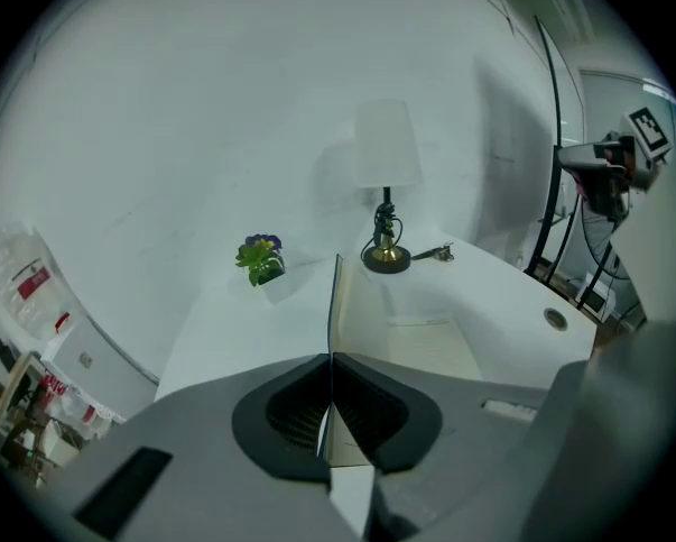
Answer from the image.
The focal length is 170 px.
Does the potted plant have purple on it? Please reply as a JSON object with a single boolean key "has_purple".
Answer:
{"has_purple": true}
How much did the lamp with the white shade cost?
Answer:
I can't tell what the lamp cost from this photo.
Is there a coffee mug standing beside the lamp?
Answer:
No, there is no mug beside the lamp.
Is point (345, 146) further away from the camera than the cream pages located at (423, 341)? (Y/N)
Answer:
Y.
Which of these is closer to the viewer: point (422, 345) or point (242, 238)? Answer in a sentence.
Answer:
Point (422, 345) is closer.
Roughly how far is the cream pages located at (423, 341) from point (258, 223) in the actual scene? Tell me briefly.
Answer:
Straight line: 466 mm.
